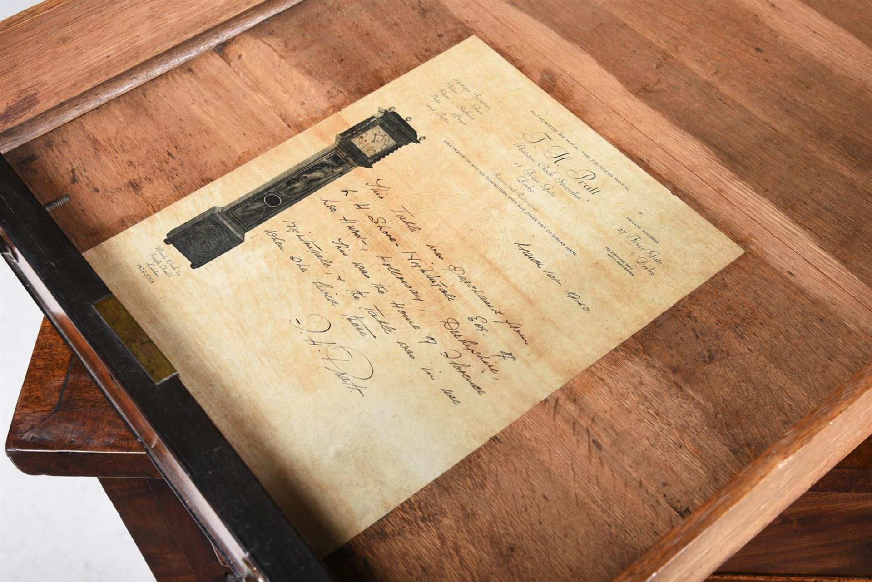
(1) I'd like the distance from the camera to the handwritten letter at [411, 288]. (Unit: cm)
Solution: 64.4 cm
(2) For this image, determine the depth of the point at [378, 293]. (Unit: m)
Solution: 0.643 m
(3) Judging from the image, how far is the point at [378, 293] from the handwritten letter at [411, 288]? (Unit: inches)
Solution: 0.6 in
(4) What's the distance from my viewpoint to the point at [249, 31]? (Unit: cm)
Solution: 74.7 cm
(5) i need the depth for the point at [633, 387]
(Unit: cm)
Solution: 61.8 cm
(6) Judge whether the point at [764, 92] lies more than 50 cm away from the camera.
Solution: yes
